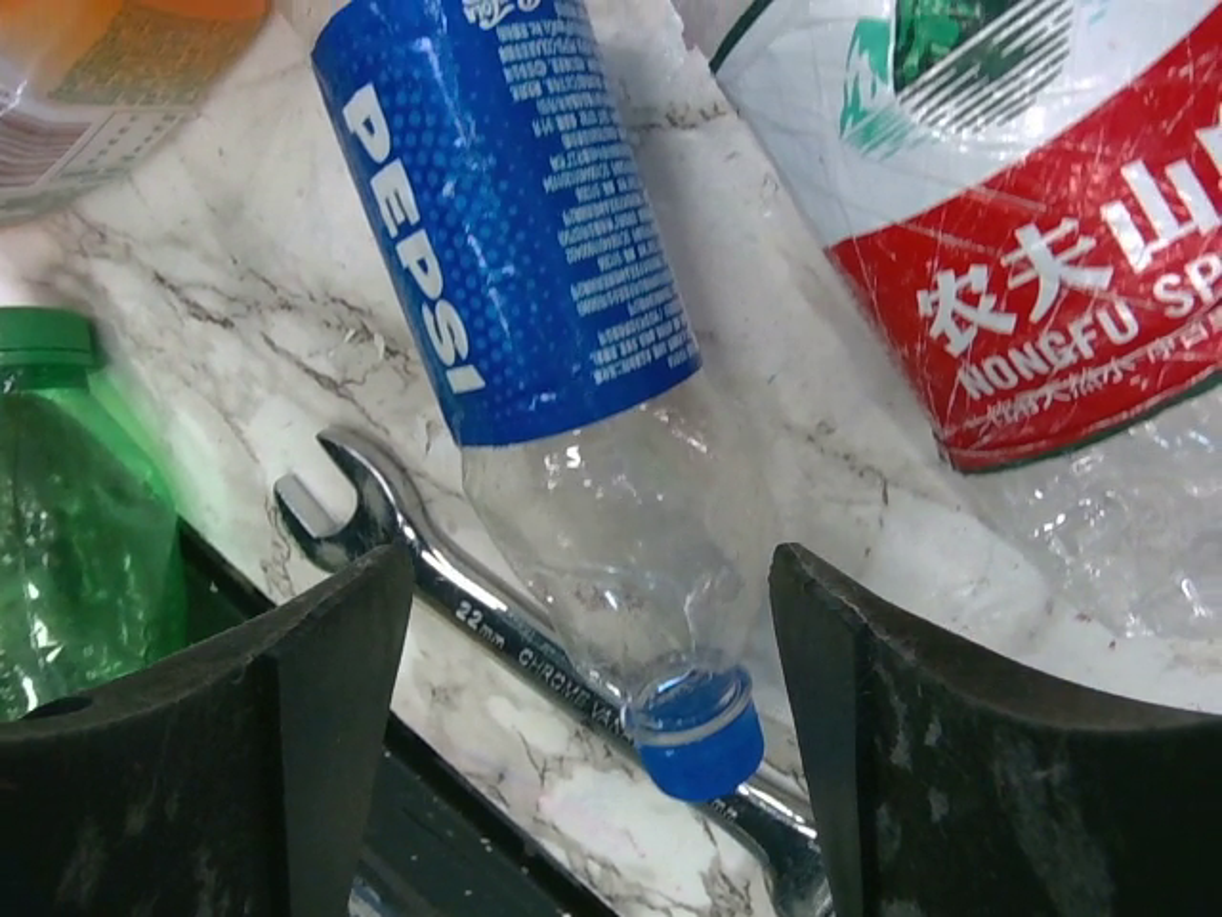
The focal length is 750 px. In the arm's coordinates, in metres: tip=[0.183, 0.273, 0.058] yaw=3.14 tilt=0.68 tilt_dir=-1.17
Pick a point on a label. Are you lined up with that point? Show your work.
Label: pixel (472, 109)
Spot straight below the gripper: (593, 555)
Error right in the picture ≈ -0.011 m
Error up in the picture ≈ 0.081 m
Picture right, in the arm's axes = (cos(yaw), sin(yaw)) = (cos(3.14), sin(3.14)) = (-1.000, 0.002)
Picture up, in the arm's axes = (-sin(yaw), cos(yaw)) = (-0.002, -1.000)
Move = error right * picture right + error up * picture up = -0.011 * (-1.000, 0.002) + 0.081 * (-0.002, -1.000) = (0.011, -0.081) m
Goal = tip + move = (0.183, 0.273) + (0.011, -0.081) = (0.194, 0.192) m
Length of the move = sqrt(0.011^2 + (-0.081)^2) = 0.082 m
Lined up (within 0.02 m)? 0.082 >= 0.02, so no
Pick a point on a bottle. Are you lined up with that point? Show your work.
Bottle: pixel (613, 482)
Spot straight below the gripper: (593, 555)
Error right in the picture ≈ 0.006 m
Error up in the picture ≈ 0.017 m
Picture right, in the arm's axes = (cos(yaw), sin(yaw)) = (cos(3.14), sin(3.14)) = (-1.000, 0.002)
Picture up, in the arm's axes = (-sin(yaw), cos(yaw)) = (-0.002, -1.000)
Move = error right * picture right + error up * picture up = 0.006 * (-1.000, 0.002) + 0.017 * (-0.002, -1.000) = (-0.006, -0.017) m
Goal = tip + move = (0.183, 0.273) + (-0.006, -0.017) = (0.177, 0.256) m
Length of the move = sqrt((-0.006)^2 + (-0.017)^2) = 0.018 m
Lined up (within 0.02 m)? 0.018 < 0.02, so yes
